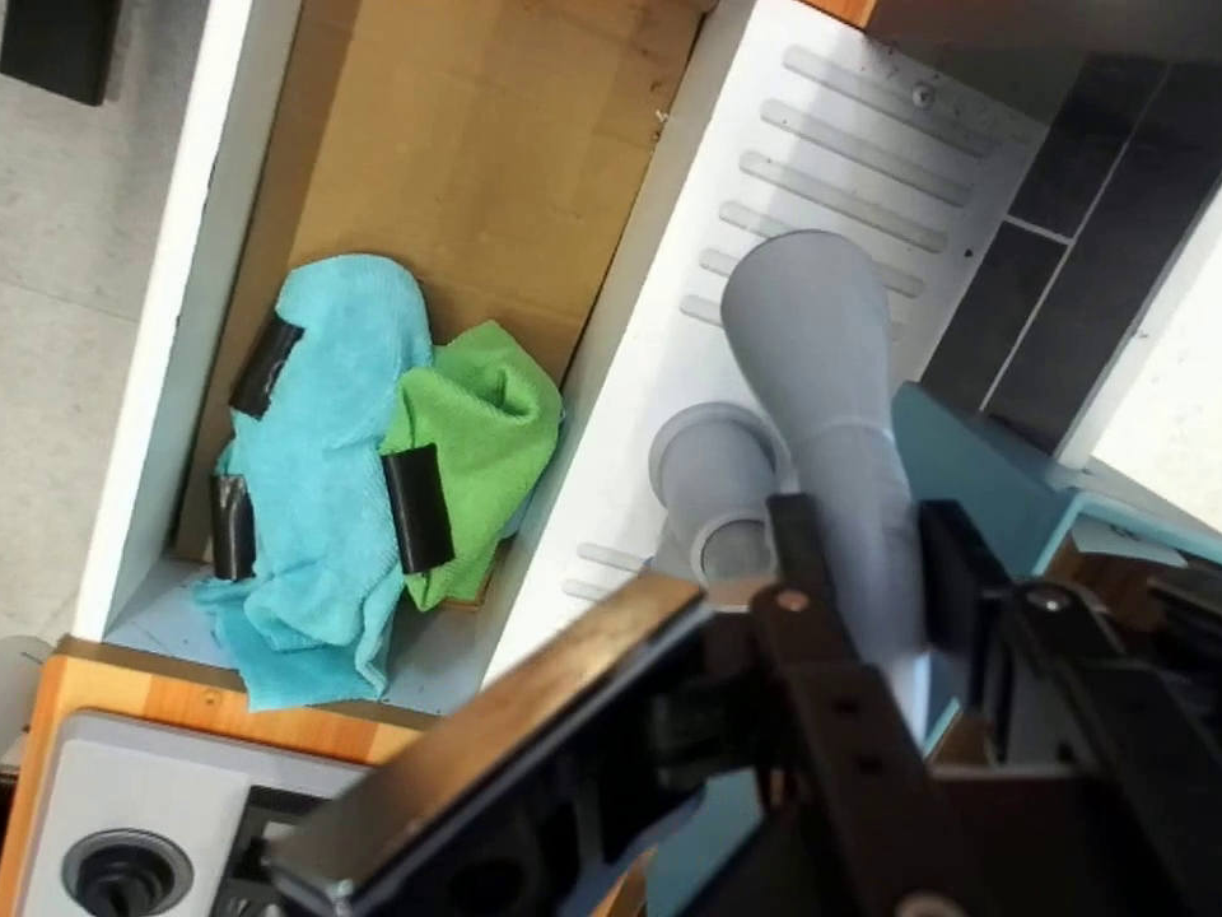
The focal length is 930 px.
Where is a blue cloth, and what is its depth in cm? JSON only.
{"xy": [303, 615], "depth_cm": 39.9}
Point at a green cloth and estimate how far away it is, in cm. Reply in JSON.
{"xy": [479, 403], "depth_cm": 35.1}
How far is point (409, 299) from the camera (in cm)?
39.7
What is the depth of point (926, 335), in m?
0.372
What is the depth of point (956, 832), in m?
0.077
